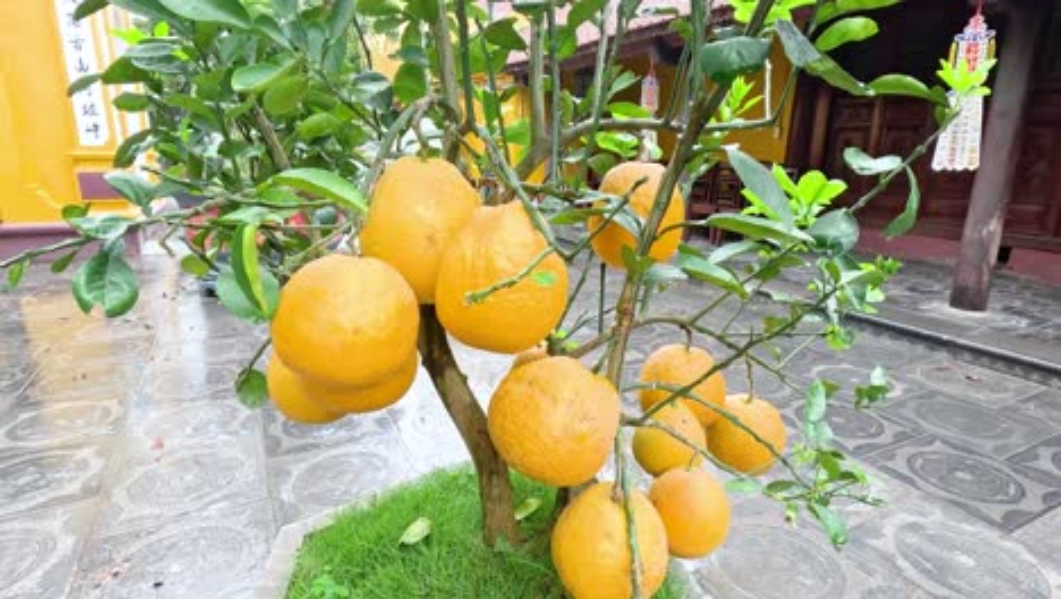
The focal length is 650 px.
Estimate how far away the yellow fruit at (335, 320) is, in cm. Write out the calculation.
Edge pixels: (270, 323), (419, 323)
Physical size ≈ 10.1 cm
Size in pixels = 419 − 270 = 149 px
Depth = focal length × physical size ÷ size in pixels = 650 × 10.1 ÷ 149 = 44.1 cm
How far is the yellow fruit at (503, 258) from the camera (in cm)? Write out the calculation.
Edge pixels: (512, 200), (512, 354)
Physical size ≈ 11.0 cm
Size in pixels = 354 − 200 = 154 px
Depth = focal length × physical size ÷ size in pixels = 650 × 11.0 ÷ 154 = 46.4 cm
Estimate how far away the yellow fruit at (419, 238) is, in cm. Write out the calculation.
Edge pixels: (448, 162), (395, 268)
Physical size ≈ 8.6 cm
Size in pixels = √((448 − 395)² + (268 − 162)²) = 119 px
Depth = focal length × physical size ÷ size in pixels = 650 × 8.6 ÷ 119 = 47.0 cm
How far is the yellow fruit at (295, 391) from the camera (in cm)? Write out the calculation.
Edge pixels: (269, 356), (341, 418)
Physical size ≈ 9.9 cm
Size in pixels = √((341 − 269)² + (418 − 356)²) = 95 px
Depth = focal length × physical size ÷ size in pixels = 650 × 9.9 ÷ 95 = 67.7 cm
